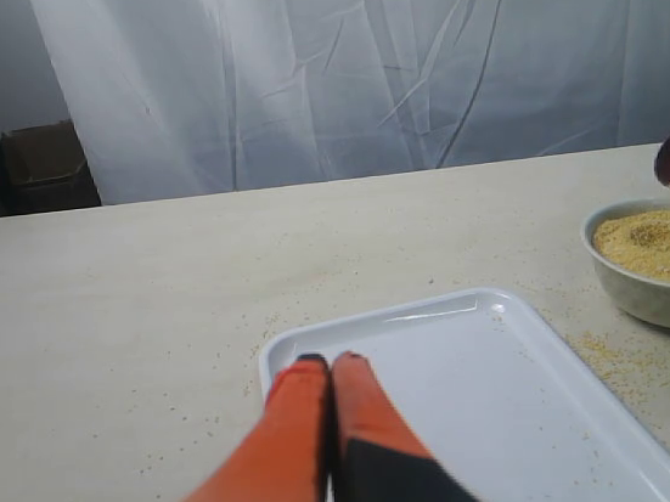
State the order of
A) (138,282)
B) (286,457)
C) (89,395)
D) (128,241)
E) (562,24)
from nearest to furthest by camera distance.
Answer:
(286,457) → (89,395) → (138,282) → (128,241) → (562,24)

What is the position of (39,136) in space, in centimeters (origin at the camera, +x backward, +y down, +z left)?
(-102.1, -19.6, 50.5)

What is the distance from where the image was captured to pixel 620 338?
42.4 centimetres

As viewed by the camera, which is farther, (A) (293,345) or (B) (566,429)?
(A) (293,345)

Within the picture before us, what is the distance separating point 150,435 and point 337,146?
0.529 meters

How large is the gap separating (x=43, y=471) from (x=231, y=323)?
0.553 feet

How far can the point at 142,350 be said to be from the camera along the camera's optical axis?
0.479 meters

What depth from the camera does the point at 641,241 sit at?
1.466 ft

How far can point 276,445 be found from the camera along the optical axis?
0.271 feet

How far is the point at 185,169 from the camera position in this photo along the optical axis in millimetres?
855

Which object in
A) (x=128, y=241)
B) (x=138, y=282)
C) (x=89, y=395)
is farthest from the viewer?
(x=128, y=241)

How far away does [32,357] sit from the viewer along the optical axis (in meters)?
0.492

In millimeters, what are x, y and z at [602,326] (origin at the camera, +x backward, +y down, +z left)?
(-437, 54, -192)

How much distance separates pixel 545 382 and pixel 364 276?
0.190 metres

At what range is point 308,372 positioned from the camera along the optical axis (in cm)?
10.7

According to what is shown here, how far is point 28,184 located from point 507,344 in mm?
783

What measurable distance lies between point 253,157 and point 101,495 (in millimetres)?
557

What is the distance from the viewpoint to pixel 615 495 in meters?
0.320

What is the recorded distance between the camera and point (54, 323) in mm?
531

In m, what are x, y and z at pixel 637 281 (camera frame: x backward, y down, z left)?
(-0.400, 0.020, -0.199)

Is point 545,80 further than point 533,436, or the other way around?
point 545,80

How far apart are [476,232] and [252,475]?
52.9 cm
